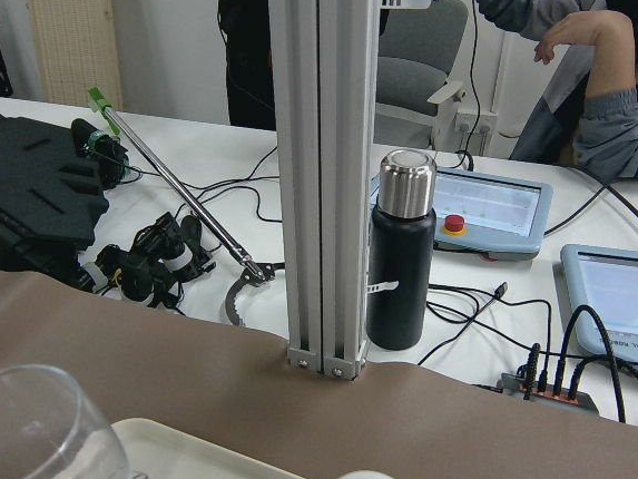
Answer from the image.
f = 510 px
### Estimate the real-world distance between point column 365, row 228 and point column 530, row 382. I need it in millimeters.
In the real scene, point column 365, row 228 and point column 530, row 382 are separated by 236 mm, point to point.

### How much is the distance from point column 287, row 385 to point column 491, row 98, in millimeters?
distance from point column 287, row 385 to point column 491, row 98 is roughly 2011 mm

### How far back from point column 530, row 382 is point column 474, row 199 along the optical axis, in millimeters?
The extra depth of point column 474, row 199 over point column 530, row 382 is 385 mm.

### Which one's further back, point column 215, row 242 or point column 365, row 228?
In this photo, of point column 215, row 242 and point column 365, row 228, the more distant one is point column 215, row 242.

### Next, the distance between point column 474, row 199 and point column 472, row 212. I need it in millimeters.
The straight-line distance between point column 474, row 199 and point column 472, row 212 is 42 mm.

### What's the depth of point column 491, row 98 in this frame, in millimeters?
The range from the camera to point column 491, row 98 is 2172 mm.

### please estimate depth for point column 287, row 385
I need it in millimeters.
From the viewpoint of this photo, point column 287, row 385 is 457 mm away.

